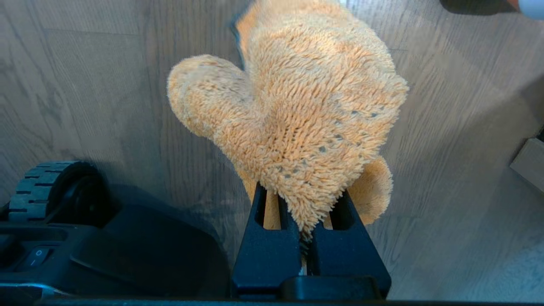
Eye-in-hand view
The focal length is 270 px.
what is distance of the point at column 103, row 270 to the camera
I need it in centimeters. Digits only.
29.7
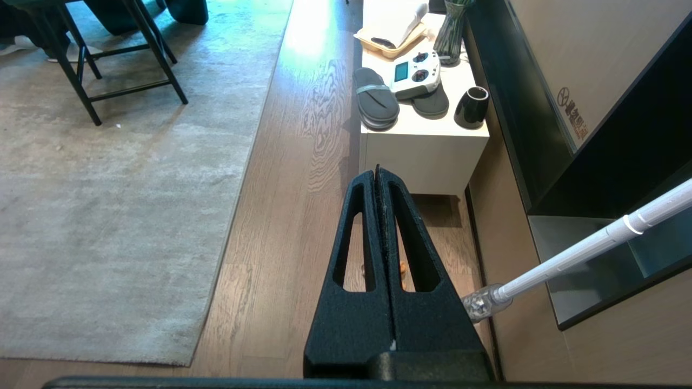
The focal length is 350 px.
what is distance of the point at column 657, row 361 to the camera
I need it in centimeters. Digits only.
52.1
